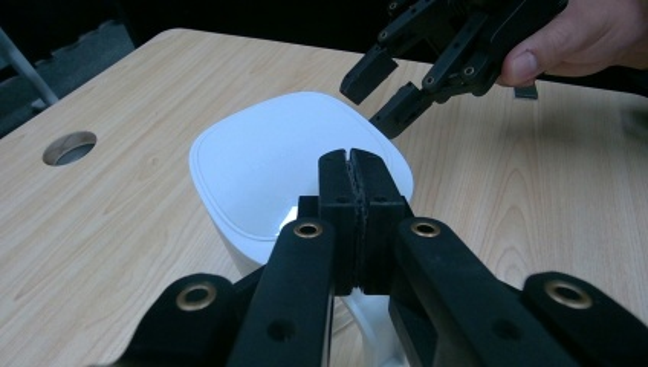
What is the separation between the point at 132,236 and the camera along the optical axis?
0.819ft

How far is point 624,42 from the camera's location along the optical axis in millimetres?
195

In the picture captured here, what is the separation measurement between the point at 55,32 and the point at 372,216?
235.7 centimetres

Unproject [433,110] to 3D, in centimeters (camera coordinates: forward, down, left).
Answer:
(32.5, -7.1, -10.7)

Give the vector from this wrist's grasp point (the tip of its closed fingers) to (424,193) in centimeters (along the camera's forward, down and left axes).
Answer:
(14.5, 0.0, -6.8)

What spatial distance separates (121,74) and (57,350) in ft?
1.092

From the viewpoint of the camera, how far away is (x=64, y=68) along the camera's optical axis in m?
1.707

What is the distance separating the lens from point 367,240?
3.38 inches

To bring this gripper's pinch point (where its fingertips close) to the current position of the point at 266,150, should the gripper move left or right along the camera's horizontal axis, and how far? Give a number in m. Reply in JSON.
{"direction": "left", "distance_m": 0.034}

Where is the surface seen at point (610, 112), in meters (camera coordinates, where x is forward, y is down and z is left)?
(0.309, -0.067, -0.269)

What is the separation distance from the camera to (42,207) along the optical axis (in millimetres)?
274

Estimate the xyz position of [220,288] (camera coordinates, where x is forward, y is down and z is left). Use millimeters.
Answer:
(61, 19, 19)

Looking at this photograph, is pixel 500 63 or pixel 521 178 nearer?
pixel 500 63

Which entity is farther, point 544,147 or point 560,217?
point 544,147

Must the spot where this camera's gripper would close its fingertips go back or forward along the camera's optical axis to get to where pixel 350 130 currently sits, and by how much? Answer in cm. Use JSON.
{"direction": "forward", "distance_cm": 2.9}

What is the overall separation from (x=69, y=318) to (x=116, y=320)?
0.105 feet

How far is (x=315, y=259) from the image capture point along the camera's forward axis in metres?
0.067

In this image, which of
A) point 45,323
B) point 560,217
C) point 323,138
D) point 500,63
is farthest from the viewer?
point 560,217

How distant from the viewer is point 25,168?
1.005ft

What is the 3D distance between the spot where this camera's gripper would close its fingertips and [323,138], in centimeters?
4.0

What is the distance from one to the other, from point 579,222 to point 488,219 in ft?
0.206

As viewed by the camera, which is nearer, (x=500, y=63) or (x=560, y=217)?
(x=500, y=63)

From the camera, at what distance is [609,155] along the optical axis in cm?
27.3

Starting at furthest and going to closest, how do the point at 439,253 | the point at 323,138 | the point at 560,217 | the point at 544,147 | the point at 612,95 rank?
the point at 612,95
the point at 544,147
the point at 560,217
the point at 323,138
the point at 439,253

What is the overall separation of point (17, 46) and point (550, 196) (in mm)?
2337

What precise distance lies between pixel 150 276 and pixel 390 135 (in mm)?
189

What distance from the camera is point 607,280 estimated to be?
205 mm
